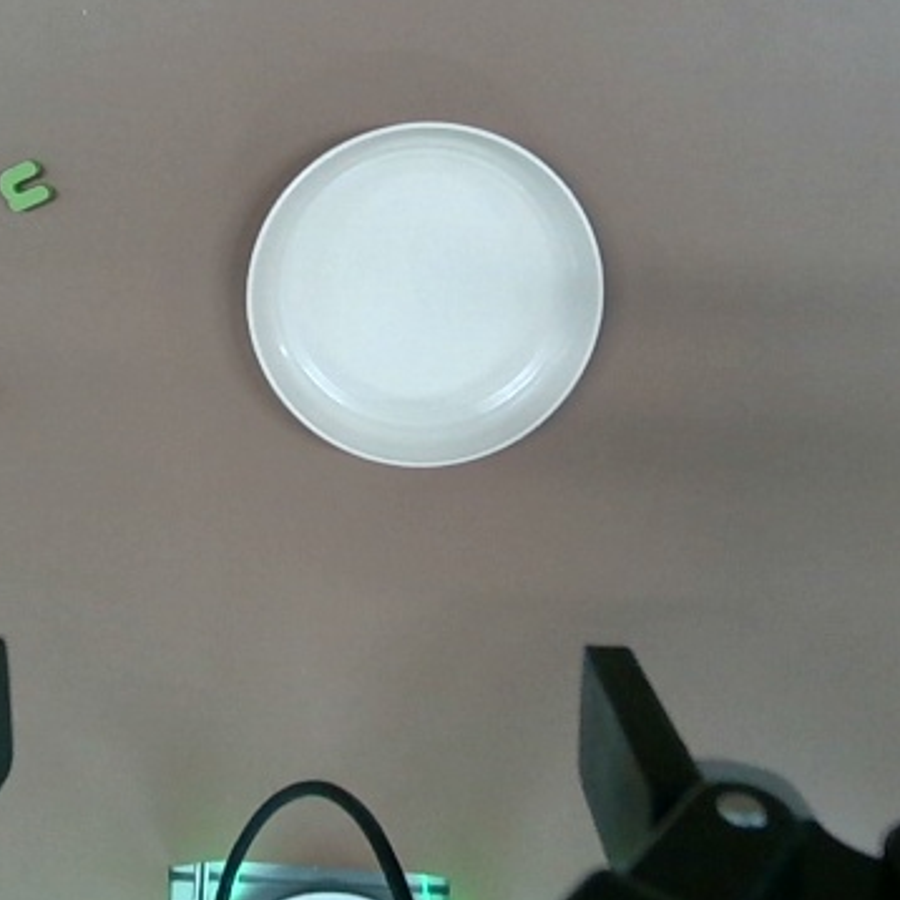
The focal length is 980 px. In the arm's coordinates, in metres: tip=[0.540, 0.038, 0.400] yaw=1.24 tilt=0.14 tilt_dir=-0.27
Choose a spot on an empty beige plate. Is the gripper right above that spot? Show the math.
Empty beige plate: pixel (426, 290)
Where the gripper would land: (335, 241)
Offset right in the picture ≈ 0.051 m
Offset up in the picture ≈ -0.029 m
Picture right, in the arm's axes = (cos(yaw), sin(yaw)) = (cos(1.24), sin(1.24)) = (0.325, 0.946)
Picture up, in the arm's axes = (-sin(yaw), cos(yaw)) = (-0.946, 0.325)
Move = offset right × picture right + offset up × picture up = 0.051 × (0.325, 0.946) + (-0.029) × (-0.946, 0.325) = (0.044, 0.039) m
Goal = tip + move = (0.540, 0.038) + (0.044, 0.039) = (0.584, 0.077) m
Distance to move = √(0.044² + 0.039²) = 0.059 m
Lined up (within 0.02 m)? 0.059 ≥ 0.02, so no
